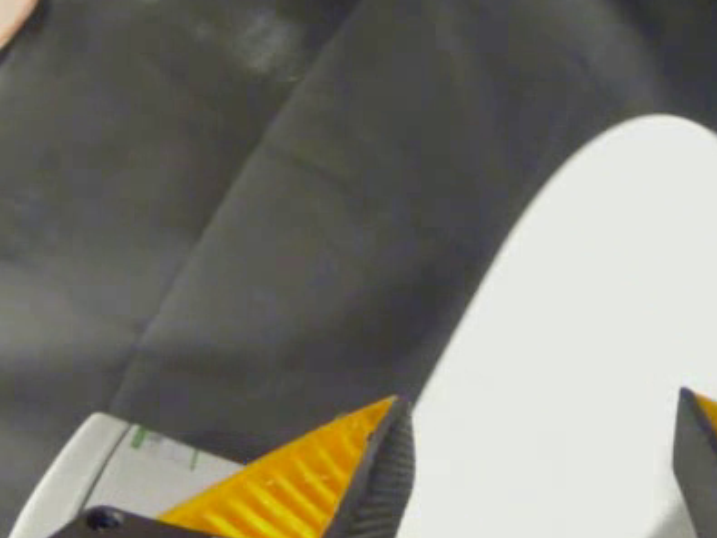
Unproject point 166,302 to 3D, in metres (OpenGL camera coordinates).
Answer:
(-0.236, -0.052, -0.699)

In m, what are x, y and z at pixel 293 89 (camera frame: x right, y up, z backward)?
(-0.093, 0.253, -0.730)

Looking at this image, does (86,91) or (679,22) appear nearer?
(86,91)

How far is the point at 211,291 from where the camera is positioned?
710mm

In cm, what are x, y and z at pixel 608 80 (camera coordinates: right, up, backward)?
(38.3, 33.6, -82.3)

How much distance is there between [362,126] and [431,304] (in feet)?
0.911

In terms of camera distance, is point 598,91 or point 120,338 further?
point 598,91

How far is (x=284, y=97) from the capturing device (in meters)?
0.726

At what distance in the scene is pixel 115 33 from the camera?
0.659 metres

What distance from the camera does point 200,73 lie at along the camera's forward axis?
69.5cm

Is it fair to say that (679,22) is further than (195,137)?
Yes

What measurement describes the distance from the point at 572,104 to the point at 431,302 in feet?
1.321

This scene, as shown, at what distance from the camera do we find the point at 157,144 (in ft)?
2.260

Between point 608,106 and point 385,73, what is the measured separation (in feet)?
1.185

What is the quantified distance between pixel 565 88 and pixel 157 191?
605mm

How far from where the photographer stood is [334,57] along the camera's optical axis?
0.742 metres

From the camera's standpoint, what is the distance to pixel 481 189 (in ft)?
2.585

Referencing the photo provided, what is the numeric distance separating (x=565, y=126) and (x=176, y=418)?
71.3 centimetres

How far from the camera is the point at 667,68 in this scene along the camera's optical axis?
2.747 ft

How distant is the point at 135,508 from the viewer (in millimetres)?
409

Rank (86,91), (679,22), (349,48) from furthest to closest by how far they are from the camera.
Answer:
1. (679,22)
2. (349,48)
3. (86,91)

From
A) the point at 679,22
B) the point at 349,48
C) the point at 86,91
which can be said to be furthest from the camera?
the point at 679,22

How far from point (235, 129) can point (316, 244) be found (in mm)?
189
